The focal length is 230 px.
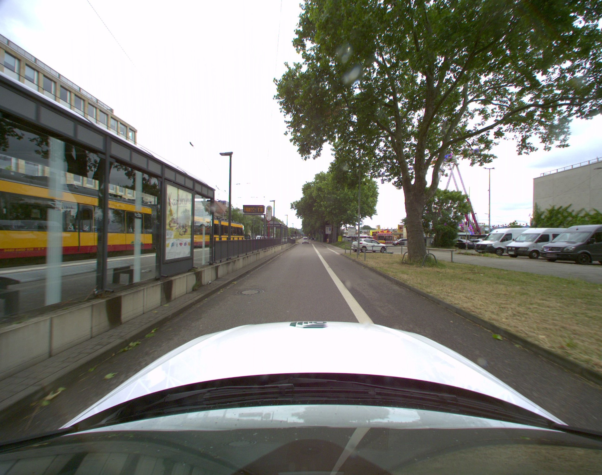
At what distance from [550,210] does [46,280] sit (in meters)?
64.2

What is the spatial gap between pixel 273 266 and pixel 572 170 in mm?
57449

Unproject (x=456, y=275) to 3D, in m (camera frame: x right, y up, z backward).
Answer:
(5.53, -1.42, -8.21)

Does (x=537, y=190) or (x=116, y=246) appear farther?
(x=537, y=190)

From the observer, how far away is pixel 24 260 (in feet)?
29.6

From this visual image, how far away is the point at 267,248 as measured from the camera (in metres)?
18.5

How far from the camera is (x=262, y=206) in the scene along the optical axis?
696 inches

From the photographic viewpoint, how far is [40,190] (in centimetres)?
933

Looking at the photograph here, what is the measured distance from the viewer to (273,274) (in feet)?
30.5

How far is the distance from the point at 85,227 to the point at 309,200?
131 feet

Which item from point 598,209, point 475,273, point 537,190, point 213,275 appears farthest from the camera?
point 537,190

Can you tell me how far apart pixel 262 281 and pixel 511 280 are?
8102 millimetres

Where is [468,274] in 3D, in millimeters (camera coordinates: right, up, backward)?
(5723, -1323, -7897)

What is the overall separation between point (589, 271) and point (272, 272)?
13.9 m

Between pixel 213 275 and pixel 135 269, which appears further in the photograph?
pixel 213 275

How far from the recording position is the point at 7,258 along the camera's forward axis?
27.2 feet

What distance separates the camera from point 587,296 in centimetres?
525

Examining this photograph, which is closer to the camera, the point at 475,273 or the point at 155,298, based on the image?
the point at 155,298

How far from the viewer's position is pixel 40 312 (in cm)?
279

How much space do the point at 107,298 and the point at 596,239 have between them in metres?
24.0

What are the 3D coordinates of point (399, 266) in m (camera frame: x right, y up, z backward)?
(4.60, -1.45, -11.05)

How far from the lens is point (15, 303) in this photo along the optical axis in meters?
2.60

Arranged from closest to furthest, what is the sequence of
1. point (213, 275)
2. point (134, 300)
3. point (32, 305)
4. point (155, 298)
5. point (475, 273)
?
point (32, 305) → point (134, 300) → point (155, 298) → point (213, 275) → point (475, 273)
